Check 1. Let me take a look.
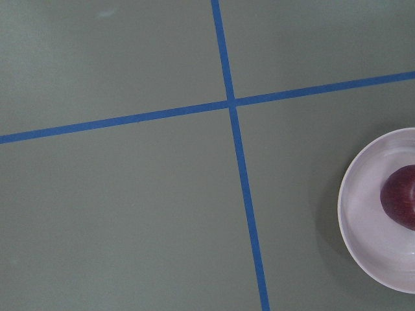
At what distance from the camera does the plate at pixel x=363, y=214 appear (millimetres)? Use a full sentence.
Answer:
The plate at pixel x=363, y=214 appears at a camera distance of 379 mm.
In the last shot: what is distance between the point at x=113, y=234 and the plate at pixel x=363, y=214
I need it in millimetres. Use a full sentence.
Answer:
distance from the point at x=113, y=234 to the plate at pixel x=363, y=214 is roughly 316 mm
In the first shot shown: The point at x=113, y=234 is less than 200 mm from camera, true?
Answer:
No
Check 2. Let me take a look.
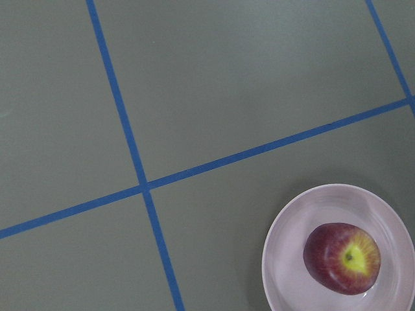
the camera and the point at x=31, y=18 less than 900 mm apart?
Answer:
Yes
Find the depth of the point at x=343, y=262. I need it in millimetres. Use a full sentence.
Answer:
Relative to the camera, the point at x=343, y=262 sits at a depth of 326 mm.
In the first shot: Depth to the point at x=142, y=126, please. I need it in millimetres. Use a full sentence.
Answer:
The point at x=142, y=126 sits 388 mm from the camera.
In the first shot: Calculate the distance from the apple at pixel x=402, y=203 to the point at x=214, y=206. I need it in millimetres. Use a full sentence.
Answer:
The vector from the apple at pixel x=402, y=203 to the point at x=214, y=206 has a length of 214 mm.
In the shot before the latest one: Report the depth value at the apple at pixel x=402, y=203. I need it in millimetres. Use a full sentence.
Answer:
The estimated depth of the apple at pixel x=402, y=203 from the camera is 333 mm.
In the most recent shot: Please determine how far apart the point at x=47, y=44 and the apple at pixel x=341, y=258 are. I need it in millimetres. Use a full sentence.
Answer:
As the crow flies, the point at x=47, y=44 to the apple at pixel x=341, y=258 is 449 mm.
